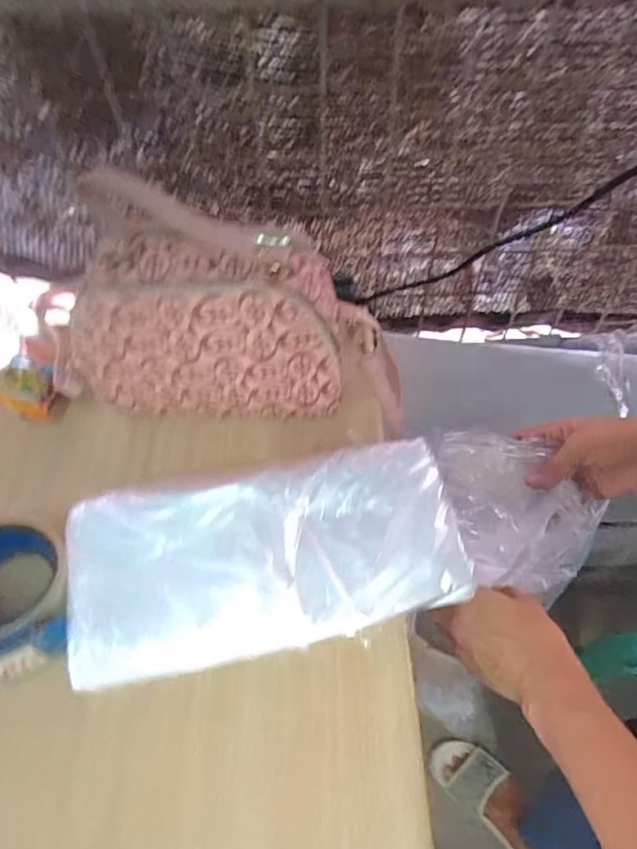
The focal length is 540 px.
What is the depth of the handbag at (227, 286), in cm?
42.6
